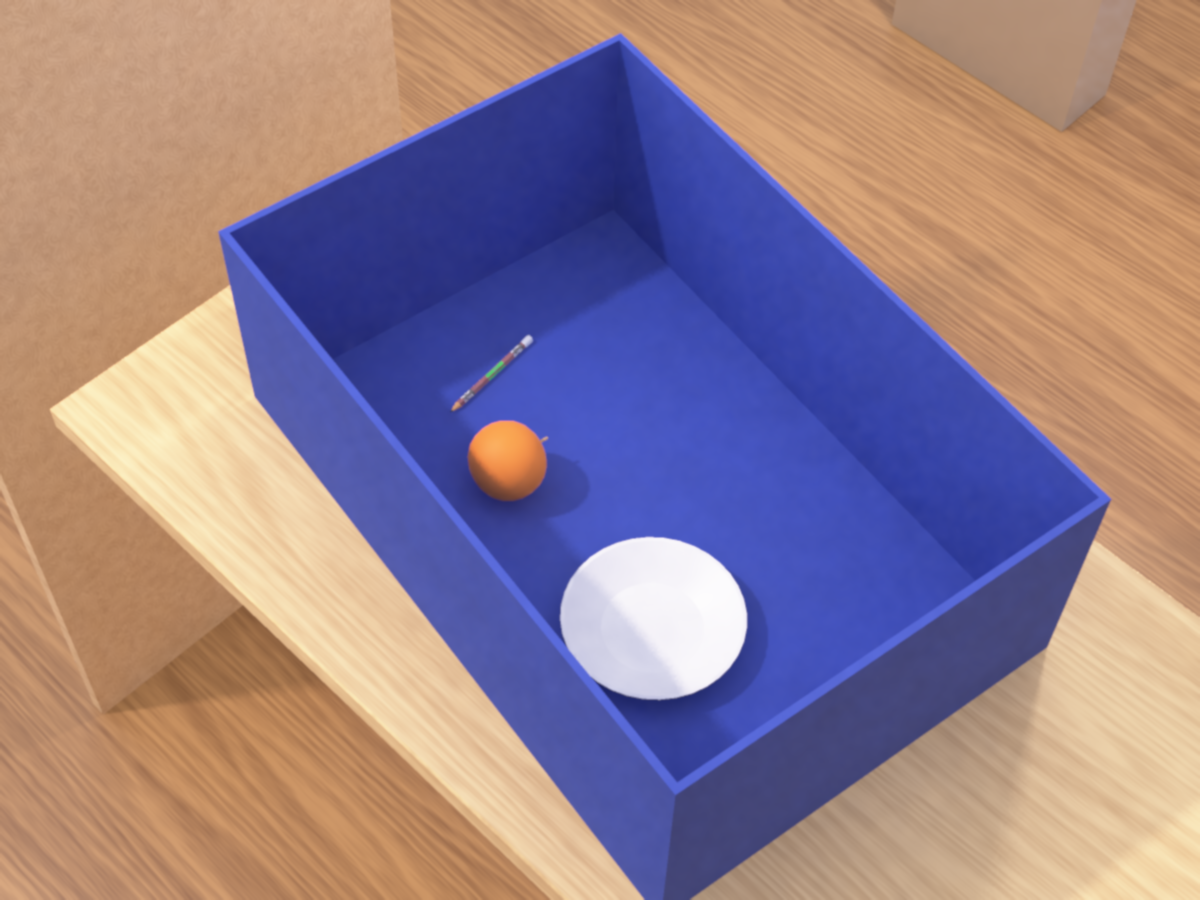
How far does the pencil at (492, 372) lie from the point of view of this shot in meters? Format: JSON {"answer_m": 1.7}
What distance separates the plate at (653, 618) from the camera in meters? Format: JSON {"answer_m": 1.6}
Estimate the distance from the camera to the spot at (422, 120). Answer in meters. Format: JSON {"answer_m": 3.0}
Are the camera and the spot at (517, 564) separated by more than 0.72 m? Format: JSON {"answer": true}
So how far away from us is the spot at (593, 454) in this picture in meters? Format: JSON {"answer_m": 1.7}
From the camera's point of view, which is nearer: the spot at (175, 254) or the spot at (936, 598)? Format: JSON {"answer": "spot at (936, 598)"}
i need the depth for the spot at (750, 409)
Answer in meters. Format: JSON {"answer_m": 1.7}
